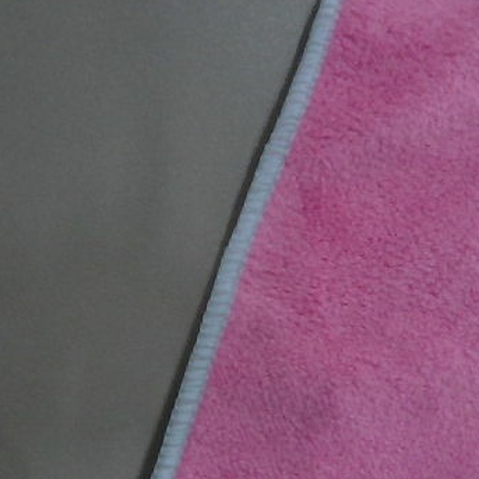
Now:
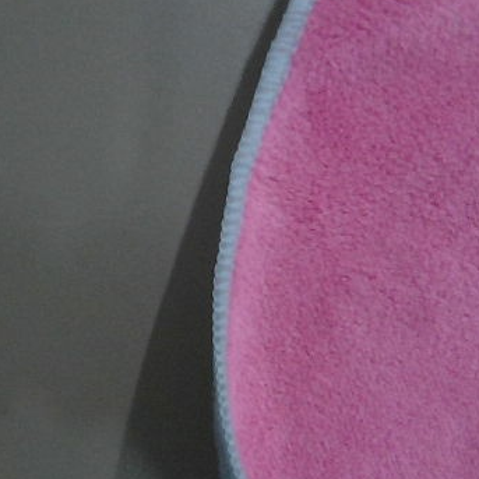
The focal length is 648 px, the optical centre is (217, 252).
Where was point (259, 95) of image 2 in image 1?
[251, 195]
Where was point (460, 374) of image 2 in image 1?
[464, 462]
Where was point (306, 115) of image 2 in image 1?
[301, 211]
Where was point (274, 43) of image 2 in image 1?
[267, 147]
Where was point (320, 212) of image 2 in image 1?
[320, 305]
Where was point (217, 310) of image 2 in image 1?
moved
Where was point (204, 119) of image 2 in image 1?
[206, 218]
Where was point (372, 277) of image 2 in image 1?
[372, 366]
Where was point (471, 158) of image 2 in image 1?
[466, 248]
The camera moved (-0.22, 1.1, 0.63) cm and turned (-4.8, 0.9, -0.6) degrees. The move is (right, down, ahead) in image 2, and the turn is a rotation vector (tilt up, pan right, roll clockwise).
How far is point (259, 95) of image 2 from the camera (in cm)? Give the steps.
Same point in image 1: (251, 195)
Lens distortion: small
With the camera's turn undone = (251, 195) rotated by (4.8, -0.9, 0.6) degrees = (242, 140)
Disparity in y = 140 - 95 = 45 px
Pixels from centre = 140 - 252 = -112 px
Depth = (focal length * move down - pixels from centre * move ahead) / disparity = (648 * 1.1 - (-112) * 0.63) / 45 = (712.8 - (-70.56)) / 45 = 783.36 / 45 = 17.4 cm
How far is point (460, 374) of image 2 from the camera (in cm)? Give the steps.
Same point in image 1: (464, 462)
Lens distortion: small
With the camera's turn undone = (464, 462) rotated by (4.8, -0.9, 0.6) degrees = (445, 405)
Disparity in y = 405 - 374 = 31 px
Pixels from centre = 405 - 252 = 153 px
Depth = (focal length * move down - pixels from centre * move ahead) / disparity = (648 * 1.1 - 153 * 0.63) / 31 = (712.8 - 96.39) / 31 = 616.41 / 31 = 19.9 cm
